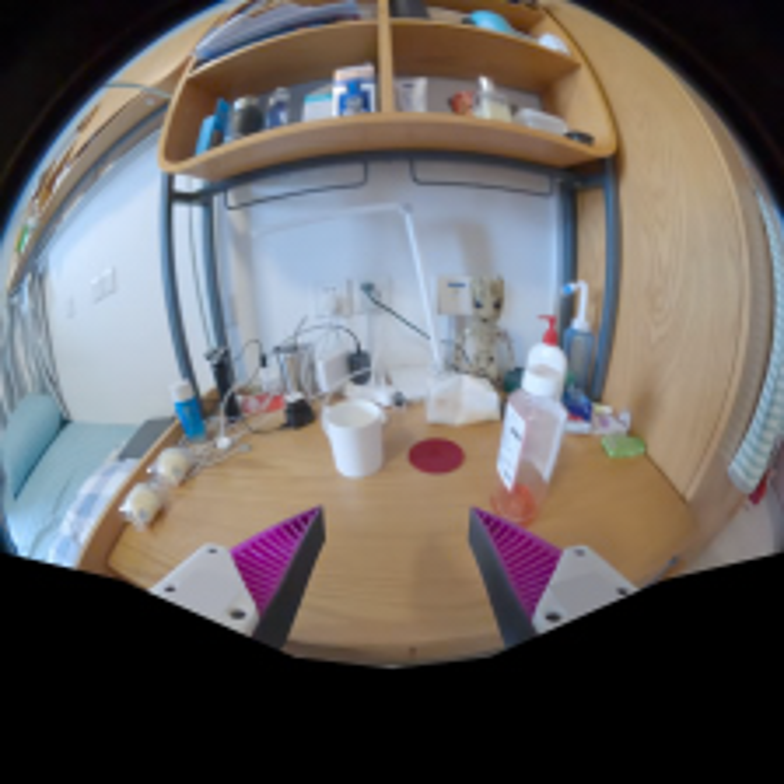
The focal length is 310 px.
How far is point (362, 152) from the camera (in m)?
0.42
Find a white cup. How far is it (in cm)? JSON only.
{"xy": [355, 439], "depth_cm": 39.2}
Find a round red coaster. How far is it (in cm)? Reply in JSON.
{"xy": [435, 453], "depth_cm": 46.7}
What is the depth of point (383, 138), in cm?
36.9
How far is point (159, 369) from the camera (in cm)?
71.7
